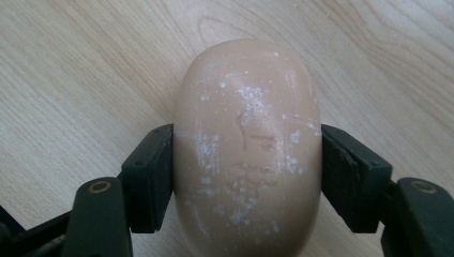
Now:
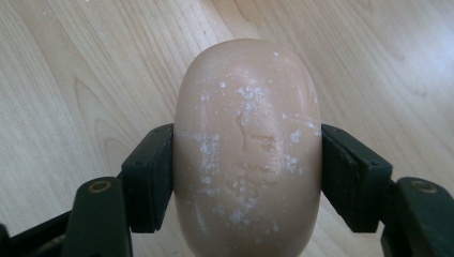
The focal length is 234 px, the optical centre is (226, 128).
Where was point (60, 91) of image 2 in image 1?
out of view
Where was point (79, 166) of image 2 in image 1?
[127, 21]
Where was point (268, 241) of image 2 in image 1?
moved
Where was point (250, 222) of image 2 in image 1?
moved
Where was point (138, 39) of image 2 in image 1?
out of view
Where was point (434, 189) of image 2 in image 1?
on the gripper
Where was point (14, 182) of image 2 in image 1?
[52, 62]
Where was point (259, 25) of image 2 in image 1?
out of view
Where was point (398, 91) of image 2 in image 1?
out of view
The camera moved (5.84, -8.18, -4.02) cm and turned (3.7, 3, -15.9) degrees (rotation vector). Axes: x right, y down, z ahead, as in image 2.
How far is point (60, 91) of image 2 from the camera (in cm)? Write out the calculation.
Same point in image 1: out of view, so can't triangulate
Depth ≈ 15.7 cm
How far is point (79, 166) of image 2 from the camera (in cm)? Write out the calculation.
Same point in image 1: (127, 21)
Lens distortion: small
Corrected for the turn = (127, 21) rotated by (-3.7, -3, 15.9) degrees = (147, 13)
Disparity in y = 13 - 166 = -153 px
Pixels from centre = 13 - 128 = -115 px
Depth = (focal length · move down - pixels from centre · move ahead) / disparity = (234 · (-8.18) - (-115) · (-4.02)) / (-153) = (-1914.12 - 462.3) / (-153) = -2376.42 / (-153) = 15.5 cm
